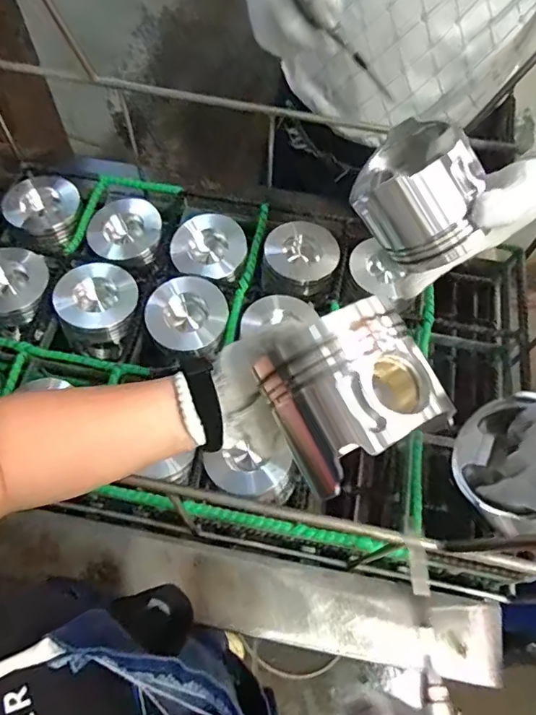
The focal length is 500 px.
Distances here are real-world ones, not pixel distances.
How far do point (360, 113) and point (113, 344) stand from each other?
46.0cm

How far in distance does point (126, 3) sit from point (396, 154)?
0.934m

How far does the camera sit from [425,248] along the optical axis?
461 millimetres

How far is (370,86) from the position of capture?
63.4cm

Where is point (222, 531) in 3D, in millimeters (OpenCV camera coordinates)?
(-59, 225, 651)

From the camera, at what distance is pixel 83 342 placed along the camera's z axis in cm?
69.7

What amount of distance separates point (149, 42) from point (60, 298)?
79.7 cm

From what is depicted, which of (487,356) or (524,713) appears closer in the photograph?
(487,356)

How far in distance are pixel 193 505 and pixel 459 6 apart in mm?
637

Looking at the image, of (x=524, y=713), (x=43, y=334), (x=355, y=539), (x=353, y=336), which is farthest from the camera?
(x=524, y=713)

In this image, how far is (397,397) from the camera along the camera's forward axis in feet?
1.037

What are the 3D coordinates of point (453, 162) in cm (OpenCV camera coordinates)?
(15.5, -16.3, 42.2)

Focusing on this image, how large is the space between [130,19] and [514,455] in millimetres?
1196

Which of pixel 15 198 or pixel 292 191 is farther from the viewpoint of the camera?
pixel 292 191

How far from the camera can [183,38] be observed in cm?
117.2

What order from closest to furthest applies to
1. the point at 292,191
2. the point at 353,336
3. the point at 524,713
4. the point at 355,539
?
the point at 353,336
the point at 355,539
the point at 292,191
the point at 524,713

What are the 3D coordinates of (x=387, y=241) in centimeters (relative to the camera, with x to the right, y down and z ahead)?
(11.4, -11.1, 48.1)

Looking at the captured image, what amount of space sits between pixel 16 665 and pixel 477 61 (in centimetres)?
72.1

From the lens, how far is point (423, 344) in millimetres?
691

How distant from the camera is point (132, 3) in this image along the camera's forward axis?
1.097 m

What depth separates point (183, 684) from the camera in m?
0.249

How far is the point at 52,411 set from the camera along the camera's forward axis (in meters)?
0.372

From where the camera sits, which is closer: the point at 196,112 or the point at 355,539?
the point at 355,539
